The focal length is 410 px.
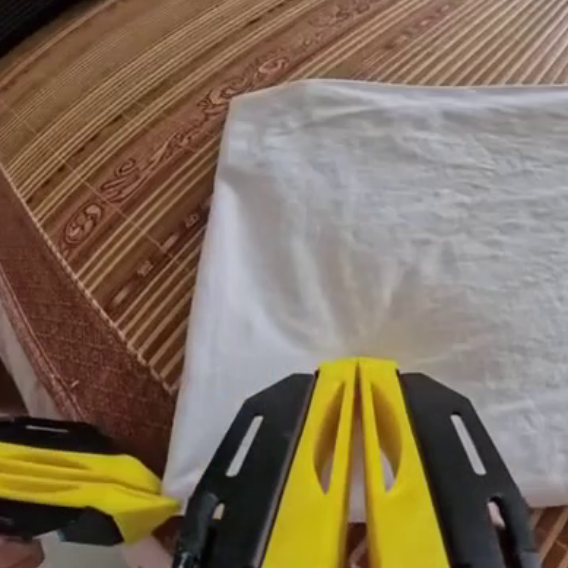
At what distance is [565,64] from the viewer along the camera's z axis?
1.028 feet

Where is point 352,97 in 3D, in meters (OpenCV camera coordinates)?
(0.053, -0.159, 0.326)

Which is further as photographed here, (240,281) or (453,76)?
(453,76)

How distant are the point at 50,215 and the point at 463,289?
1.299 ft

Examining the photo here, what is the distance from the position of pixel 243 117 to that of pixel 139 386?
23.4cm

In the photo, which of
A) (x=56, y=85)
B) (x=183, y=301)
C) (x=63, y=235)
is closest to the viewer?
(x=183, y=301)

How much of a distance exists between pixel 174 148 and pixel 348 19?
269 mm

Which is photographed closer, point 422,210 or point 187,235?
point 422,210

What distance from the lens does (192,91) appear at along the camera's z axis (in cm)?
44.2

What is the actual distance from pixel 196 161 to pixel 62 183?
0.578 ft

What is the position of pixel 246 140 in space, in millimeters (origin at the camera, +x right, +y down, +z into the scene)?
(-34, -118, 332)

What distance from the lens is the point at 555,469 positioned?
6.15 inches

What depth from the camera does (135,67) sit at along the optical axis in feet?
1.734

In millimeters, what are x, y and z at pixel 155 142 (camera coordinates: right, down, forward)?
(-134, -144, 404)

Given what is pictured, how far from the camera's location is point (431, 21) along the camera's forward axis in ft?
1.324

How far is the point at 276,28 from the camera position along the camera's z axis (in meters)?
0.480

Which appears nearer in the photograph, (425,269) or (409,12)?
(425,269)

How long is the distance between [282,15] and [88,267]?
41.7 centimetres

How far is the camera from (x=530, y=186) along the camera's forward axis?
0.246 meters

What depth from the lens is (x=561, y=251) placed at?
0.700 ft

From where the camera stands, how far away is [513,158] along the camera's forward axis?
0.265m

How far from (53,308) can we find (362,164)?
0.274 meters

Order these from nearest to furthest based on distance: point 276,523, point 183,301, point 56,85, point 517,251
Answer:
point 276,523 → point 517,251 → point 183,301 → point 56,85
